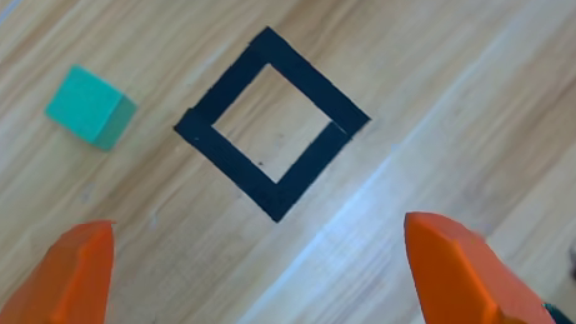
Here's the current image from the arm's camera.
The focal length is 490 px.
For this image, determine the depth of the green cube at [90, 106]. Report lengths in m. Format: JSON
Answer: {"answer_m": 0.323}
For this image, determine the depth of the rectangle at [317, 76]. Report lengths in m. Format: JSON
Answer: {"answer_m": 0.358}
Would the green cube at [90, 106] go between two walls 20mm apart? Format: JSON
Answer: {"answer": false}
